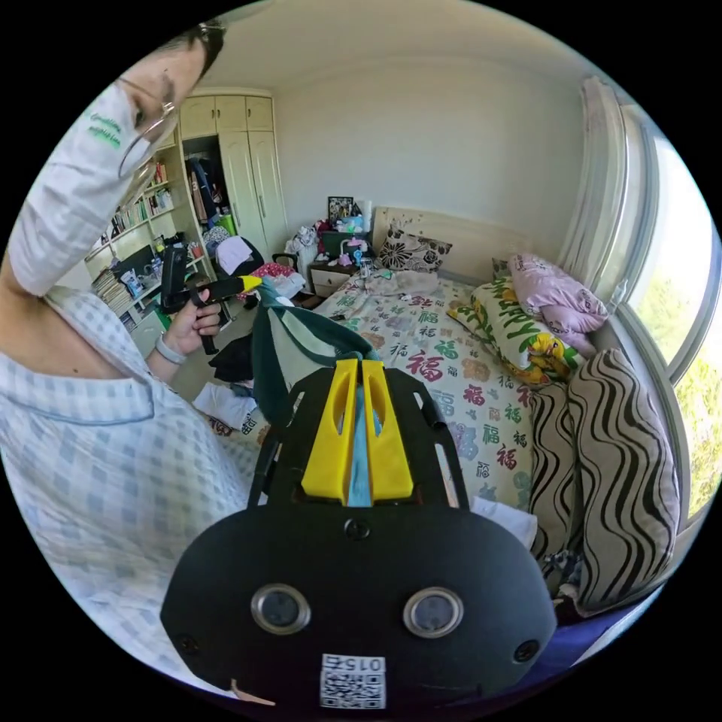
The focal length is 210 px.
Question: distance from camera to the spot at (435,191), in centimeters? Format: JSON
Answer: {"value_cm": 162}

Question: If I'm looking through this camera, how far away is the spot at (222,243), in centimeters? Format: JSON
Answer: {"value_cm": 152}

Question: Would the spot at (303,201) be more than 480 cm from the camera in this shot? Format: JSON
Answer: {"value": false}

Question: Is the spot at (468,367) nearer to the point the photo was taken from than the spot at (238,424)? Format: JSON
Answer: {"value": false}

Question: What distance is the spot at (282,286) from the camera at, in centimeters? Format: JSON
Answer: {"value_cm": 175}

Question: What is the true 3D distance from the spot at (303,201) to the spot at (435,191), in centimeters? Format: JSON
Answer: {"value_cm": 170}

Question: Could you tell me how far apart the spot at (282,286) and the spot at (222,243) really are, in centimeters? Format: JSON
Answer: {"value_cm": 76}

